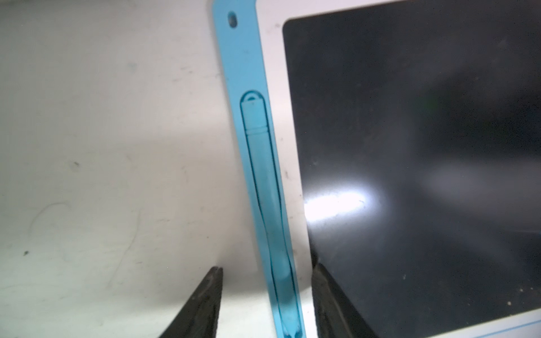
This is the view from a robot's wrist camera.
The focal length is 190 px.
displacement to the turquoise stylus at (258, 140), fingertip origin, gripper axes
[A] 0.4 centimeters to the left, 6.2 centimeters down, 1.2 centimeters forward [B] 0.4 centimeters to the left, 6.2 centimeters up, 1.2 centimeters forward
=> [B] 0.4 centimeters to the left, 6.2 centimeters up, 1.2 centimeters forward
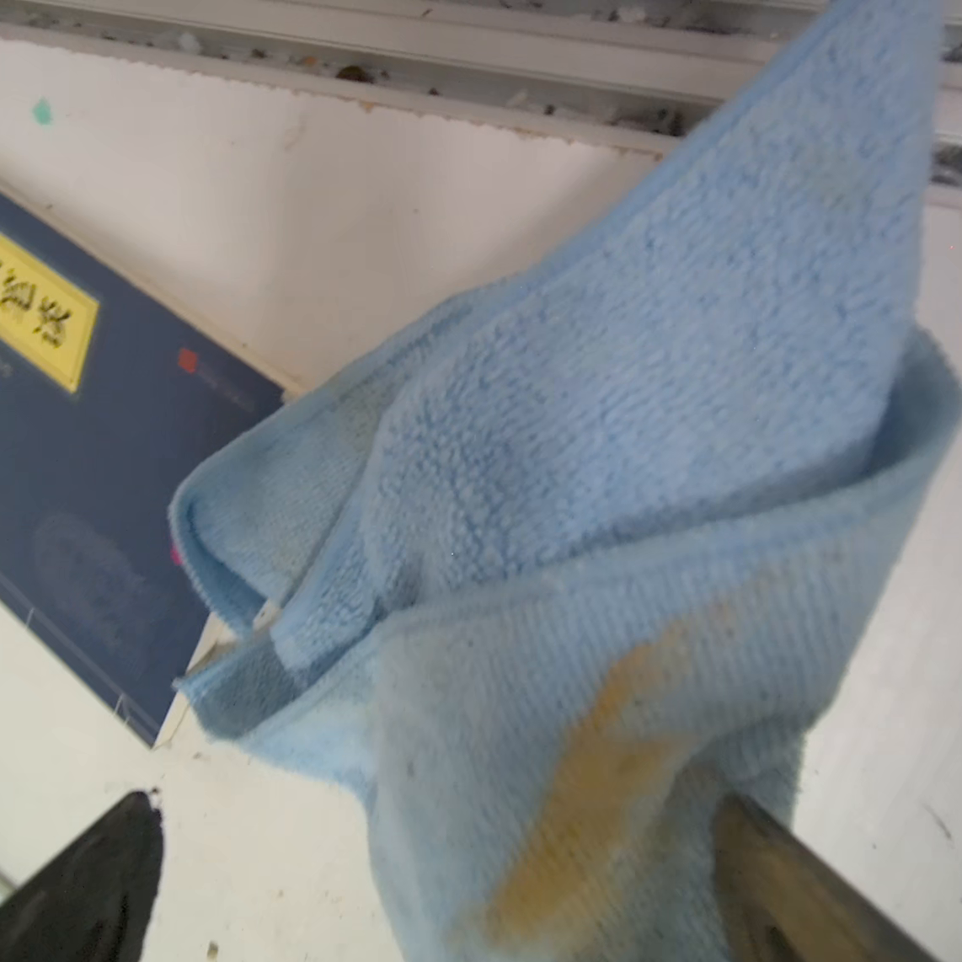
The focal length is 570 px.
displacement to the crumpled light-blue terry cloth at (618, 524), fingertip origin, gripper axes
[A] 3.3 centimeters to the right, 4.1 centimeters down, 2.4 centimeters forward [B] 3.3 centimeters to the right, 4.1 centimeters up, 2.4 centimeters forward [C] 3.3 centimeters to the left, 4.1 centimeters down, 2.4 centimeters forward [D] 3.3 centimeters to the left, 4.1 centimeters up, 2.4 centimeters forward
=> [B] 3.3 centimeters to the right, 4.1 centimeters up, 2.4 centimeters forward
